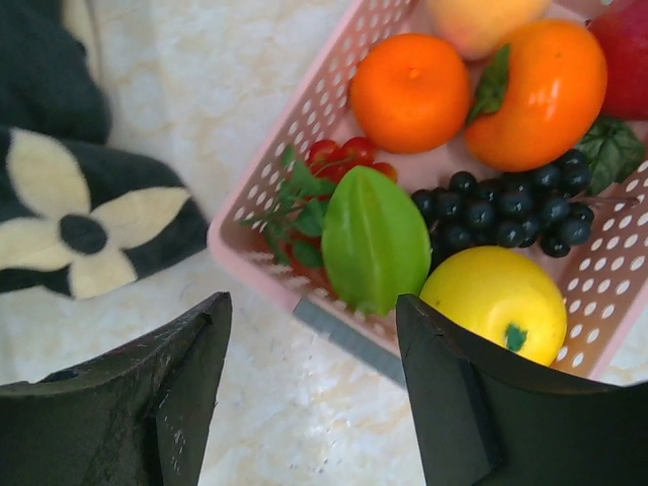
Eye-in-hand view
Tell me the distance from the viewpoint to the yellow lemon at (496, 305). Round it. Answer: About 0.20 m.
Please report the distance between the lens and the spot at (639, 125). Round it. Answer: About 0.26 m.
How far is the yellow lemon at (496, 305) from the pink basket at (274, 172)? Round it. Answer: About 0.15 m.
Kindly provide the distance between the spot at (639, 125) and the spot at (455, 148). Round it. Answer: About 0.12 m.
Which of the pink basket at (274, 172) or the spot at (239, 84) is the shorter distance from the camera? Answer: The pink basket at (274, 172).
